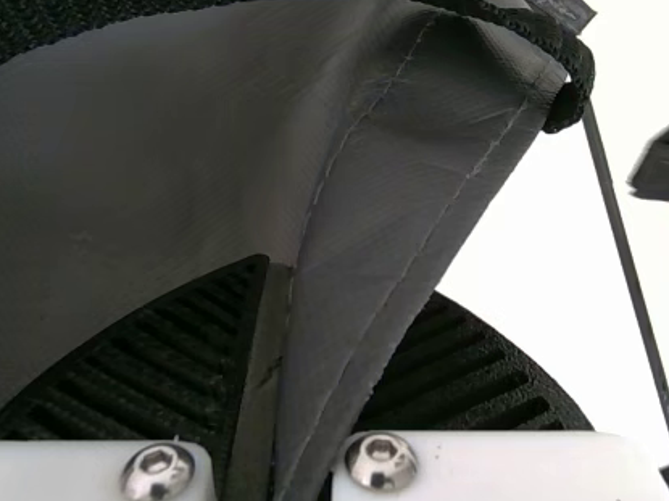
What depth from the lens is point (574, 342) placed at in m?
0.462

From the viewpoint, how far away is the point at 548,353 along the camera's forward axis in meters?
0.447

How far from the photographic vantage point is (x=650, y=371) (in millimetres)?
502

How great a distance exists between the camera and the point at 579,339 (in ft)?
1.522

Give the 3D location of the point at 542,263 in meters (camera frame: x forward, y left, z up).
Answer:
(0.454, -0.151, -0.009)

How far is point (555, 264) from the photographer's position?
1.510 feet

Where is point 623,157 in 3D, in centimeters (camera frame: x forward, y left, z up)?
(51.6, -24.2, 7.8)

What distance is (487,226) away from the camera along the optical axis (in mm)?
429

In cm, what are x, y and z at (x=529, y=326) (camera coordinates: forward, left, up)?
(44.0, -13.7, -5.3)

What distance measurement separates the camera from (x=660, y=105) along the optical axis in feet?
1.811

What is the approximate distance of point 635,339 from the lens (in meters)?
0.497

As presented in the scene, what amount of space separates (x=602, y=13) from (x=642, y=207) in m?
0.170

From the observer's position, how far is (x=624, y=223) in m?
0.507
